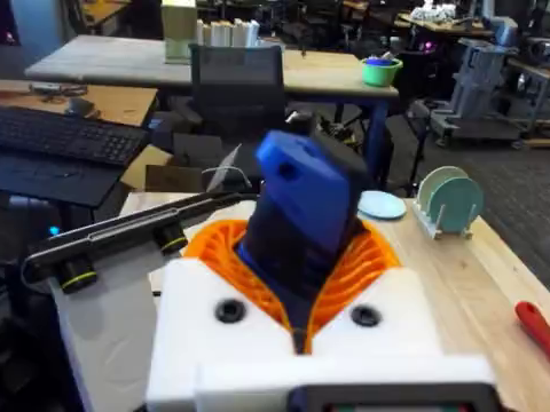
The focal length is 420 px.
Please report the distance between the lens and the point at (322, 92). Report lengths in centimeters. 198.3 centimeters
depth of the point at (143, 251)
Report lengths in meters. 0.290 meters
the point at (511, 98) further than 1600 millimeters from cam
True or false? true
